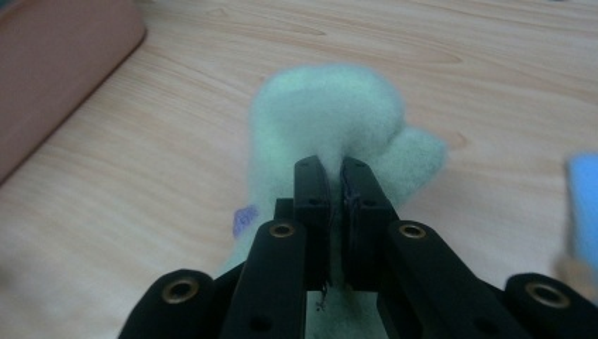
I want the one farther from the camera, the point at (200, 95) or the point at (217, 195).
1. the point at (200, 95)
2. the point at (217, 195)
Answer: 1. the point at (200, 95)
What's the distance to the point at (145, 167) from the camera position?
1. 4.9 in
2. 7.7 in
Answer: 2. 7.7 in
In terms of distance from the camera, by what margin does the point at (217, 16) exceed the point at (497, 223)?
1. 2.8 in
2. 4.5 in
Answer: 2. 4.5 in
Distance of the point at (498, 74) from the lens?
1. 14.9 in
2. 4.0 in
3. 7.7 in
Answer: 3. 7.7 in
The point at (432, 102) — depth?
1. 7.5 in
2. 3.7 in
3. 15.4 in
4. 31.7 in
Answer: 1. 7.5 in
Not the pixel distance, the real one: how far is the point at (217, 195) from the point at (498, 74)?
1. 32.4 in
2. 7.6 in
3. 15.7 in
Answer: 2. 7.6 in
